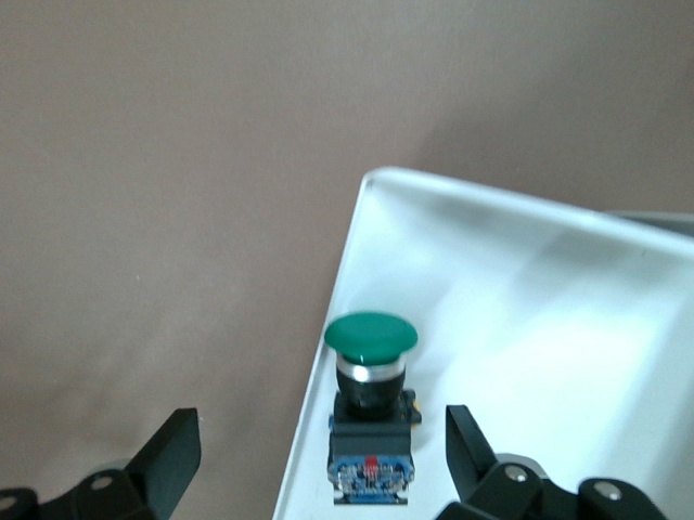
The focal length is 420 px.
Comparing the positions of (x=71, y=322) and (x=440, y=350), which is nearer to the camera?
(x=440, y=350)

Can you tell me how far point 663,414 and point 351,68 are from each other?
0.902ft

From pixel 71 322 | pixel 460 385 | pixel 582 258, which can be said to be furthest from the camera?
pixel 71 322

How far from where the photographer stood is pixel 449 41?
0.245 m

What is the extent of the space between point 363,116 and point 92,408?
0.909ft

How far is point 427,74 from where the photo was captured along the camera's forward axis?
24.9 centimetres

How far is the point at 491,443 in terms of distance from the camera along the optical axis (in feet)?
0.863

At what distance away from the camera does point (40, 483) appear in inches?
12.25

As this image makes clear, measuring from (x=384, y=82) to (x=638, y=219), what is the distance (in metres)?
0.174

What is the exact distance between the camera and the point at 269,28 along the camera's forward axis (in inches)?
9.70

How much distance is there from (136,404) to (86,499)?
224 millimetres

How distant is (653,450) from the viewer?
0.247 metres

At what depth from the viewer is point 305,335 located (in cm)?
28.4

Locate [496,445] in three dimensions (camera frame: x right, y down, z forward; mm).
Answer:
(92, 116, 263)

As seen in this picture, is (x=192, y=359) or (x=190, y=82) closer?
(x=190, y=82)

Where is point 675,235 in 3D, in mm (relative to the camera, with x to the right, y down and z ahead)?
(183, -15, 234)

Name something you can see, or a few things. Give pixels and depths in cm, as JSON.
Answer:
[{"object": "green button", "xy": [371, 374], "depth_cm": 17.4}, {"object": "drawer", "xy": [521, 325], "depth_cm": 25.7}]

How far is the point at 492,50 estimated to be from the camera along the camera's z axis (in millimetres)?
245
